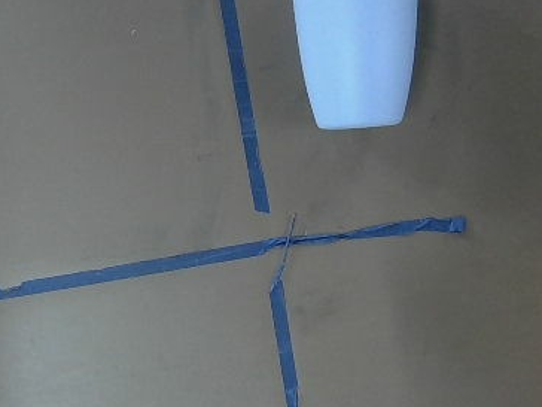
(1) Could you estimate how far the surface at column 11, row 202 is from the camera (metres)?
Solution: 0.466 metres
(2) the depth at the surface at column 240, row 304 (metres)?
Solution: 0.474 metres
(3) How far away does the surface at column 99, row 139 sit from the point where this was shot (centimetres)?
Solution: 46.9 centimetres
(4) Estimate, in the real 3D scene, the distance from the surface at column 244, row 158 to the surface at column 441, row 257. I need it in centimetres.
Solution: 15.0 centimetres
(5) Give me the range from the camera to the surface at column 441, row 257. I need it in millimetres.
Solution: 481 millimetres
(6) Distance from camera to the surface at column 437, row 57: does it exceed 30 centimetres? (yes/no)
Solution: Yes
